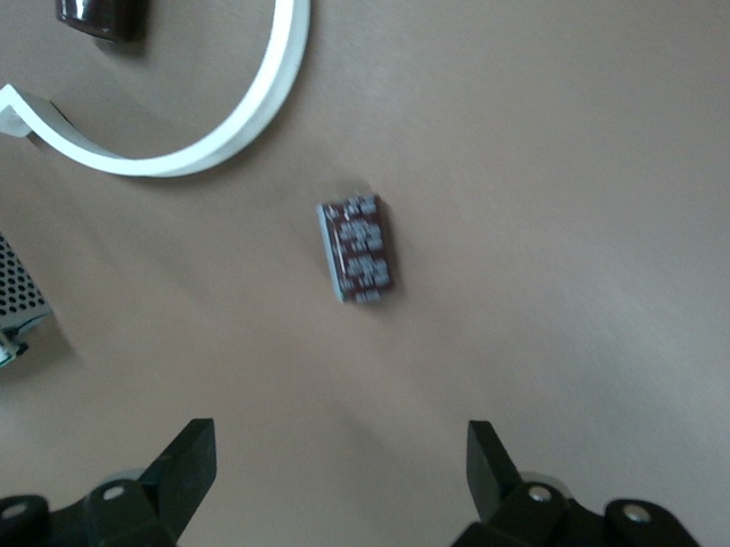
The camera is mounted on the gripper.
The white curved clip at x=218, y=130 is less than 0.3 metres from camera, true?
Yes.
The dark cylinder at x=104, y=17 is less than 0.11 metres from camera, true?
No.
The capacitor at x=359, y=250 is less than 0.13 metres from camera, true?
No.
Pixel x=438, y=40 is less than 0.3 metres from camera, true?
Yes.
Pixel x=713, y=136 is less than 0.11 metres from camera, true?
No.
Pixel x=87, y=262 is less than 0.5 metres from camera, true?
Yes.
